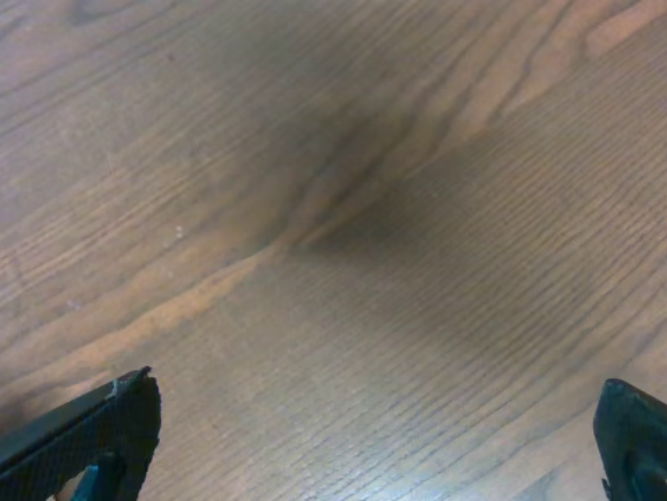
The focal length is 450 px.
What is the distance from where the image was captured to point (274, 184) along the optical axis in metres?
0.30

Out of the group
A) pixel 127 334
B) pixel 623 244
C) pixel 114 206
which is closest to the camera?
pixel 623 244

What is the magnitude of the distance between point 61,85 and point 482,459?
38.5 centimetres

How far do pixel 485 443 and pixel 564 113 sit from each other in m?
0.21

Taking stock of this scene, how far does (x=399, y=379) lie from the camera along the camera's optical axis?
10.10 inches

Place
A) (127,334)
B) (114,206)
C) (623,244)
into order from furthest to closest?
(114,206) > (127,334) > (623,244)

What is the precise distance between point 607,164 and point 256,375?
0.25 meters

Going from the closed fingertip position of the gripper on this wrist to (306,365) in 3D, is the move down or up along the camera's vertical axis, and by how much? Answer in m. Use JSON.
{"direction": "down", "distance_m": 0.033}

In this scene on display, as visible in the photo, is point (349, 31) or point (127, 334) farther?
point (349, 31)

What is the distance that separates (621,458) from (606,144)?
0.793 feet

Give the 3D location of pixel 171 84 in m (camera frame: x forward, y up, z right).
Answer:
(0.334, 0.120, -0.116)

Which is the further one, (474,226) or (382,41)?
(382,41)

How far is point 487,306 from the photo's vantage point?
10.10 inches

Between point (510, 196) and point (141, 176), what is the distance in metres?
0.25

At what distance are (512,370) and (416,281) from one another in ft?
0.24

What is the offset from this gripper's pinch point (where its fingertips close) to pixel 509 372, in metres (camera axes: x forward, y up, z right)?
(0.152, -0.034, 0.091)

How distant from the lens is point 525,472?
23.3 centimetres

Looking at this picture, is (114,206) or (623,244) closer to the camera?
(623,244)

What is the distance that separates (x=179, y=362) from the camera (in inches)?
11.14

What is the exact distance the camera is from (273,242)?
11.44 inches

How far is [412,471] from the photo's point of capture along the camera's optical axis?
24.4cm

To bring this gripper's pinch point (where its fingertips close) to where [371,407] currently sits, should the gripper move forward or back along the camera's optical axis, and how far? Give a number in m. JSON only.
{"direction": "forward", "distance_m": 0.161}

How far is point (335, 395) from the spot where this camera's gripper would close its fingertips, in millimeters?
174

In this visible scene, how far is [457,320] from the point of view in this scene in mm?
258

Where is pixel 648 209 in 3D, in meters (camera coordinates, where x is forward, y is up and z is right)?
(0.252, 0.024, 0.188)

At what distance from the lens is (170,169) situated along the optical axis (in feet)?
1.04

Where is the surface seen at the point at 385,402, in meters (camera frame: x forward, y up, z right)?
(0.255, -0.087, 0.030)
